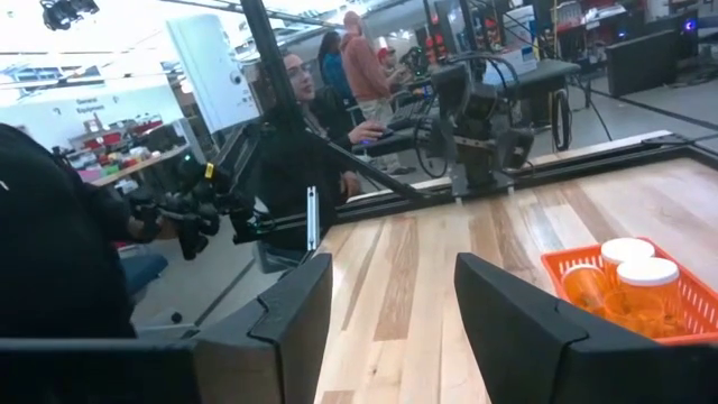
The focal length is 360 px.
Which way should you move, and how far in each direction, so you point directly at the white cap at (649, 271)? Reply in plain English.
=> Needs 25.3 cm to the right and 11.7 cm down to point at the white cap at (649, 271).
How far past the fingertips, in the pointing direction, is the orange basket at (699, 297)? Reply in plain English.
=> Still 17.5 cm.
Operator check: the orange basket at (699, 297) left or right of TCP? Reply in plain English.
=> From what I can see, right.
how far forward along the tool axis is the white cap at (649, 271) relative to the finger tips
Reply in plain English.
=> The white cap at (649, 271): 19.2 cm.
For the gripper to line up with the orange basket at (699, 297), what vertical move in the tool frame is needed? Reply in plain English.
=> 13.4 cm down.
